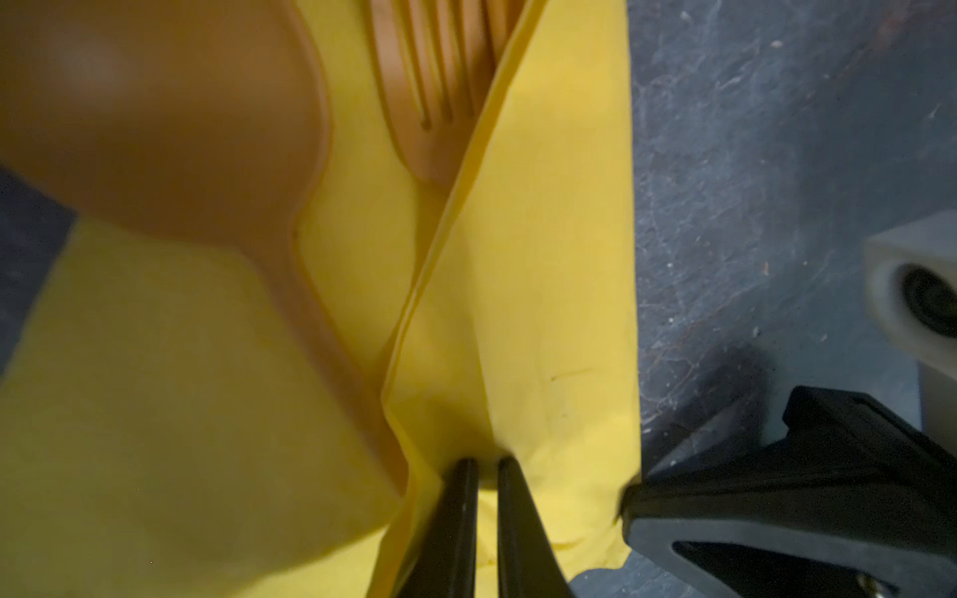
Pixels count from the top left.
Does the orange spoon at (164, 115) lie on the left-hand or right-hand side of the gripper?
Left.
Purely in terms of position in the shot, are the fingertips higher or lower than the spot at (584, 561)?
Higher.
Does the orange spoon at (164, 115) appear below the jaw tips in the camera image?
No.
